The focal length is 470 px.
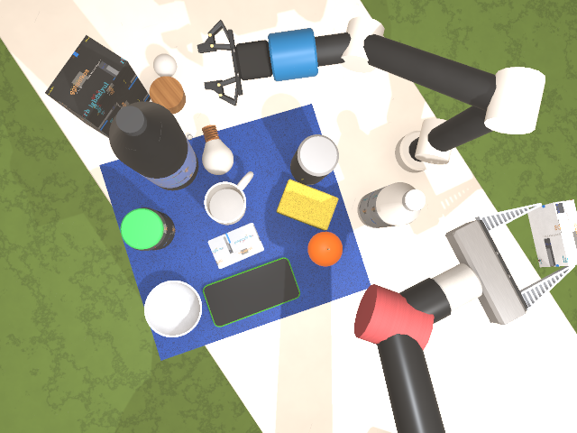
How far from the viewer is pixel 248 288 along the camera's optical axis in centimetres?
82.0

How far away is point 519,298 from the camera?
24.20 inches

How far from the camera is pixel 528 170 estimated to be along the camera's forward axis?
1833 mm

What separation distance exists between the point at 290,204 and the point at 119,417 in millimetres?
1243

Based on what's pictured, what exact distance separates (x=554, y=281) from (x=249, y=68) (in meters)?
0.525

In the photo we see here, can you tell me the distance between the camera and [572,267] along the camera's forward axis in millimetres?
631

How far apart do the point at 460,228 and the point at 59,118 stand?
2.224ft

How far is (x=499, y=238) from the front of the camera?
877 millimetres

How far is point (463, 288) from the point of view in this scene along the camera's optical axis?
59.8 cm

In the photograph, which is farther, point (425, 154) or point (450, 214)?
point (450, 214)

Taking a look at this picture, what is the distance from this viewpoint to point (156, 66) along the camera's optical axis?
2.630ft

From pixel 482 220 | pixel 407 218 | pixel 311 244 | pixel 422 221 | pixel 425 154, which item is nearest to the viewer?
pixel 482 220

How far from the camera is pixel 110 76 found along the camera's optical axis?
2.166 ft

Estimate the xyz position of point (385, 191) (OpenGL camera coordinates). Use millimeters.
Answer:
(148, 38, -710)

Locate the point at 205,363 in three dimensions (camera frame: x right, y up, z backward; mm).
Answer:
(-296, -522, -1679)

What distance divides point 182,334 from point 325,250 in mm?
274

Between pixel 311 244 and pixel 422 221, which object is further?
pixel 422 221
